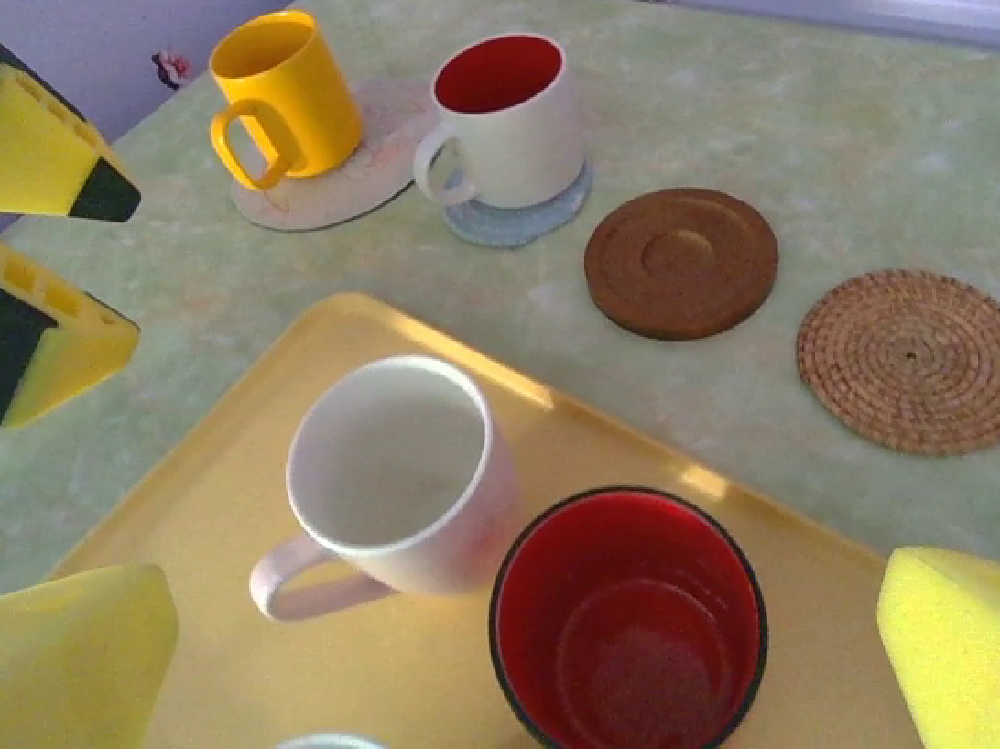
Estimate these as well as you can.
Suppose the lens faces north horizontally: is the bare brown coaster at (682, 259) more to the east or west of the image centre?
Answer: east
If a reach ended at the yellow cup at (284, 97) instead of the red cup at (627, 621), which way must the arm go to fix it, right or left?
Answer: right
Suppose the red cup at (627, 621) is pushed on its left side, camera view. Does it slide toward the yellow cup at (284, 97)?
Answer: no
